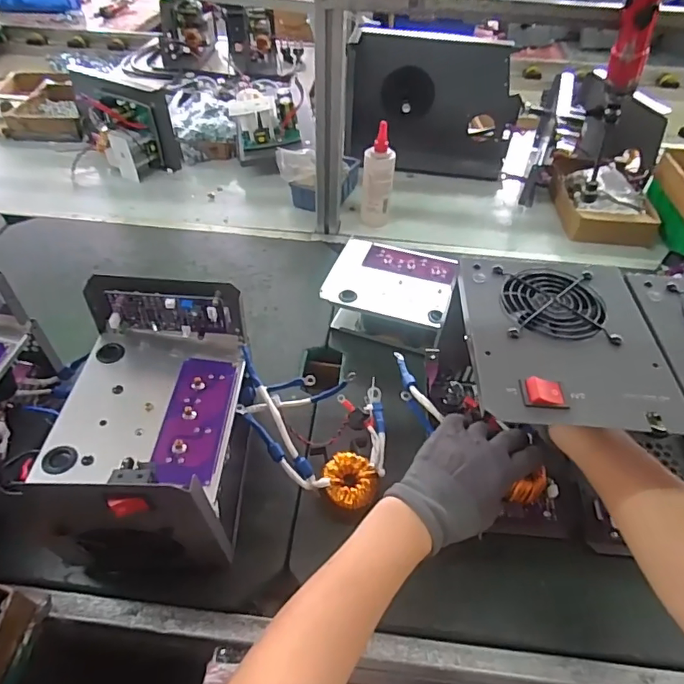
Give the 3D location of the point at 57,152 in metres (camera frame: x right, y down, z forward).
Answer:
(-0.618, -0.411, 1.060)

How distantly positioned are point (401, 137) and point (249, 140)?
322 millimetres

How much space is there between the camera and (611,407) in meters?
0.349

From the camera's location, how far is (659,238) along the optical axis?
877mm

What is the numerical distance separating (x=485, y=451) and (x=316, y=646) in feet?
0.694

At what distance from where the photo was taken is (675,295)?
0.431m

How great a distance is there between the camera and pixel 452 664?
0.429 meters

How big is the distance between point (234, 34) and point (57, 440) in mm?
1539

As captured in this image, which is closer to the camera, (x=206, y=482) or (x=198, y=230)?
(x=206, y=482)

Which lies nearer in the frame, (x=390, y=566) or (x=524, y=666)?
(x=390, y=566)

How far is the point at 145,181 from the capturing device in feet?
3.250

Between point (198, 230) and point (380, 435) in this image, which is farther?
point (198, 230)

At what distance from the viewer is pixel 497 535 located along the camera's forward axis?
0.483 m

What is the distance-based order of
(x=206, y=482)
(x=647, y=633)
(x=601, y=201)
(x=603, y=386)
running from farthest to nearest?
(x=601, y=201), (x=647, y=633), (x=206, y=482), (x=603, y=386)

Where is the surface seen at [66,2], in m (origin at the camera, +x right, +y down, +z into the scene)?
(-1.032, -1.271, 1.829)

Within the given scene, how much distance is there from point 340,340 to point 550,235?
475mm

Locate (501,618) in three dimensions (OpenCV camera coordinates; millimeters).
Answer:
(147, 254, 449)

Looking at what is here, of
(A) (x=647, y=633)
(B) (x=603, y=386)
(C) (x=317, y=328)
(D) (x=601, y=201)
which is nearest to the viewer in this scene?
(B) (x=603, y=386)

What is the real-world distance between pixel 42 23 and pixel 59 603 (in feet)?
6.864

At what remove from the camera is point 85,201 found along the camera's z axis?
948 millimetres

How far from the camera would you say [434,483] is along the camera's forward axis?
1.392ft

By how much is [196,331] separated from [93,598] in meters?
0.272

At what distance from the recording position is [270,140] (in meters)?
0.973
